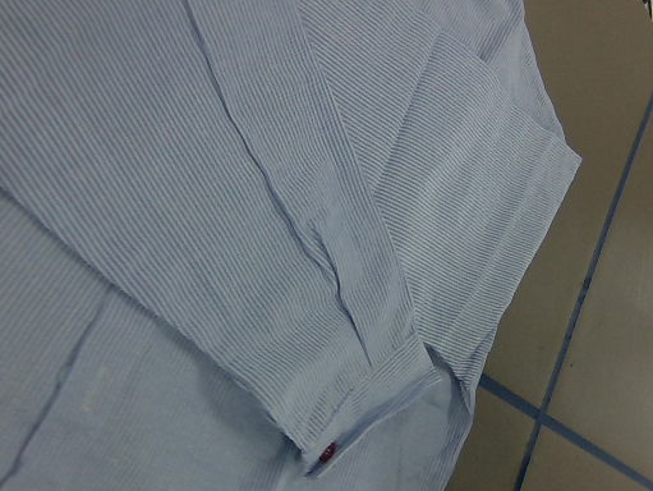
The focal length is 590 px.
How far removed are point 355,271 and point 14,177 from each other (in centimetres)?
18.8

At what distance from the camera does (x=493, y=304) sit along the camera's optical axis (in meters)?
0.438

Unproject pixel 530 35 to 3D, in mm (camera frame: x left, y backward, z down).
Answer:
(-158, -460, -163)

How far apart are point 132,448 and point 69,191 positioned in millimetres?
124

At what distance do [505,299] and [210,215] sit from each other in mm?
249

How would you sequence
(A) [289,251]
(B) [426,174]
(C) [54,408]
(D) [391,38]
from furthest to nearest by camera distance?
(B) [426,174], (D) [391,38], (A) [289,251], (C) [54,408]

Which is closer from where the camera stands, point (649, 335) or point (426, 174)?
point (426, 174)

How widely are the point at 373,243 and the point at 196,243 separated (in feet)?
0.382

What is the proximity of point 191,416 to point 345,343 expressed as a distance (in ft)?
0.325

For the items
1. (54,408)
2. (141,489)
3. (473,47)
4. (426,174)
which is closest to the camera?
(54,408)

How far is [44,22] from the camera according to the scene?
249 mm

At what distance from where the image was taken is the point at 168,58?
28.4cm

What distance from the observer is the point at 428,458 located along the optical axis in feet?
1.364

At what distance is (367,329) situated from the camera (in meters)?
0.364

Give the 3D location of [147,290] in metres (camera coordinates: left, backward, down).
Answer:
(0.084, -0.283, 0.021)

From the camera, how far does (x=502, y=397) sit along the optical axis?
1.546 feet

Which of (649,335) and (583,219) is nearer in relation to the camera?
(583,219)

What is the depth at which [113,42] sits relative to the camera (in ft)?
0.877

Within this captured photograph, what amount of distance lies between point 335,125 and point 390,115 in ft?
0.147

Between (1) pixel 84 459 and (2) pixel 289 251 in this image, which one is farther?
(2) pixel 289 251

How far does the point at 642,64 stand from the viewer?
22.55 inches

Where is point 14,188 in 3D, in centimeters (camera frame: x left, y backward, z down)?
(12.8, -24.9, -2.3)

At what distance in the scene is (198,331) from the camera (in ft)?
0.984
